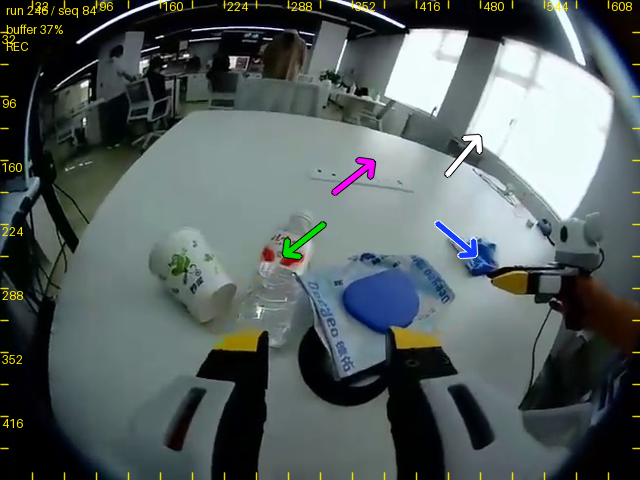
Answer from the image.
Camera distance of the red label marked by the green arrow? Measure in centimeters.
The camera is 21.0 cm from the red label marked by the green arrow.
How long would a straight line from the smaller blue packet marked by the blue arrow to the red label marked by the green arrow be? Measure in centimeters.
~40.7 cm
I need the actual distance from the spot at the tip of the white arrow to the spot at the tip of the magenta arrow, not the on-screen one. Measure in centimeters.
I'd say 249.4 cm.
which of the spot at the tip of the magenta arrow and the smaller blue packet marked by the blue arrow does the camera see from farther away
The spot at the tip of the magenta arrow is deeper.
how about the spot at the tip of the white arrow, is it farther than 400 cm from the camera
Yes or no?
No.
